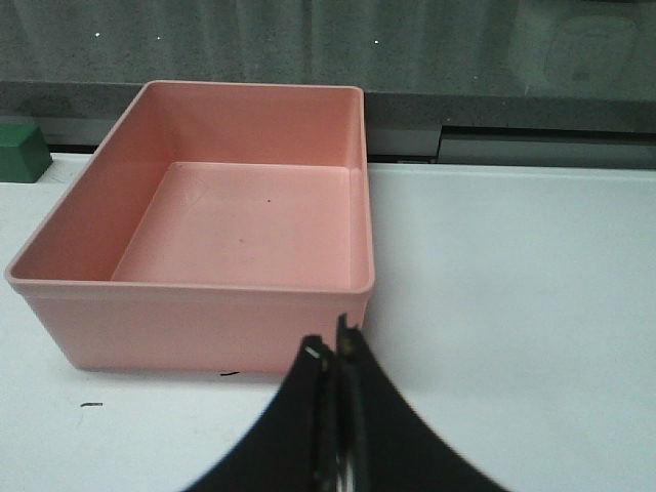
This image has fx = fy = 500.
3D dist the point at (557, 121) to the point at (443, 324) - 303 millimetres
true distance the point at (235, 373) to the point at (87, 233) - 168 millimetres
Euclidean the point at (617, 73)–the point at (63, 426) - 687 millimetres
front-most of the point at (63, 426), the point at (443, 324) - the point at (63, 426)
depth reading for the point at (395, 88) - 576 millimetres
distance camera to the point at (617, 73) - 622 millimetres
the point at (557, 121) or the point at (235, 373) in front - the point at (235, 373)
